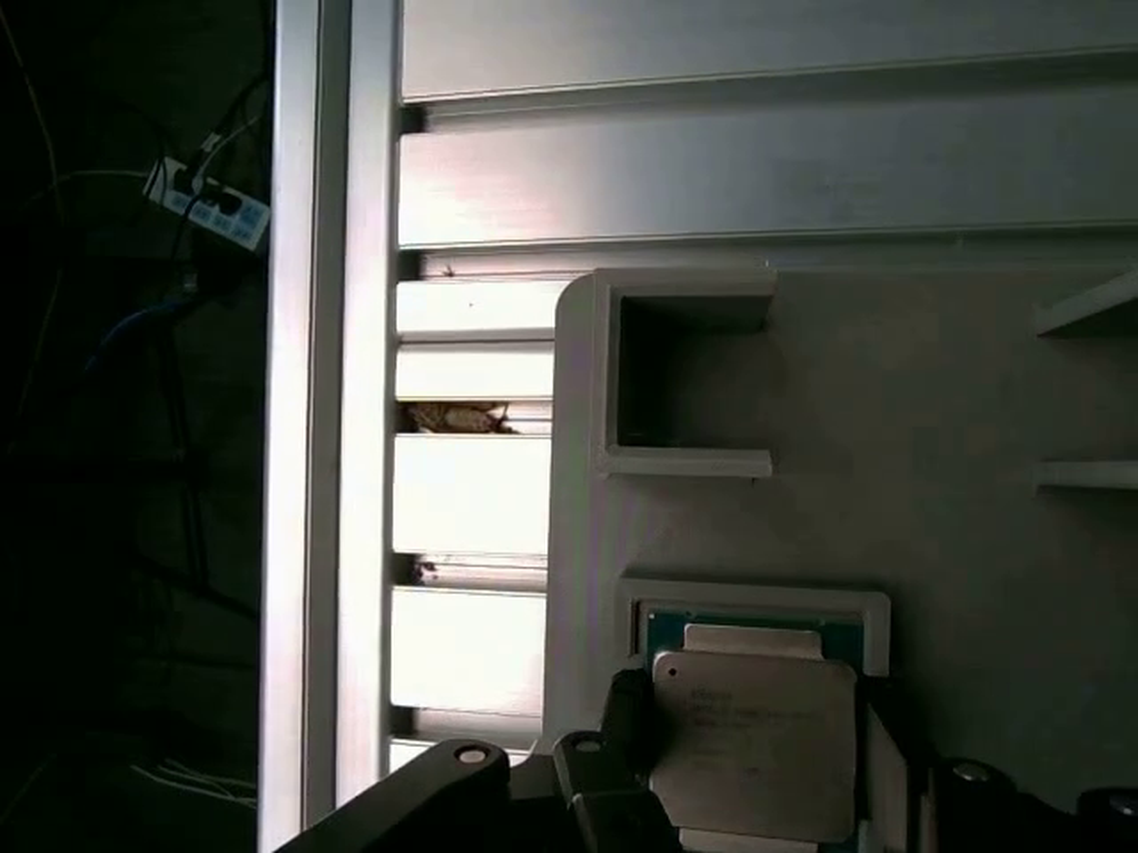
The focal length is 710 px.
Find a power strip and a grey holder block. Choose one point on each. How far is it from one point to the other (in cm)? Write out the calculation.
Power strip: pixel (242, 223), depth ≈ 101.8 cm
Grey holder block: pixel (653, 315), depth ≈ 14.8 cm
Gap in the image plane ≈ 56.8 cm
Depth gap = 101.8 − 14.8 = 87.0 cm
Total distance = √(gap in the image plane² + depth gap²) = √(56.8² + 87.0²) = 103.9 cm
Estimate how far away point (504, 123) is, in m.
0.183
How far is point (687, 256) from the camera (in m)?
0.168
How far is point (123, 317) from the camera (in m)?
1.086
